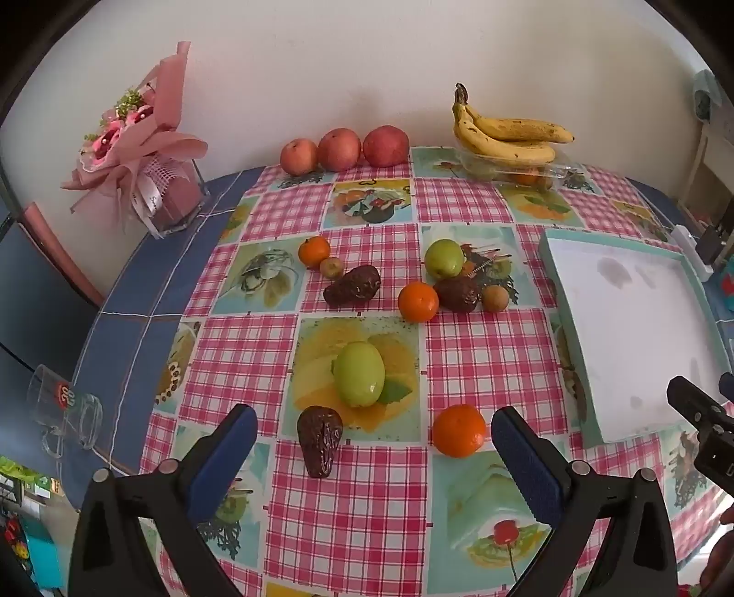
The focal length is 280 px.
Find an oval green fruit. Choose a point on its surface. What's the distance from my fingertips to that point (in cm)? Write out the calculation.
Where the fingertips would meet: at (371, 396), depth ≈ 13.1 cm
Oval green fruit: at (359, 374), depth ≈ 20.4 cm
Forward = object depth − fingertip depth = 20.4 − 13.1 = 7.3 cm
Right of the fingertips ≈ -0.9 cm
Down from the fingertips ≈ 0.3 cm
Total distance = √(forward² + right² + down²) = √(7.3² + (-0.9)² + 0.3²) = 7.4 cm
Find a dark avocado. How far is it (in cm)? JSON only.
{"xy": [320, 441], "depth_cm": 18.5}
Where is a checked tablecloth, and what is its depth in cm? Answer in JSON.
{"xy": [349, 505], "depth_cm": 17.9}
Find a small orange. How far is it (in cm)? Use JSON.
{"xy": [314, 251], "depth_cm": 29.2}
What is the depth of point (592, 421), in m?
0.160
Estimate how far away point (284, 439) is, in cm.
21.3
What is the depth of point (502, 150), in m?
0.307
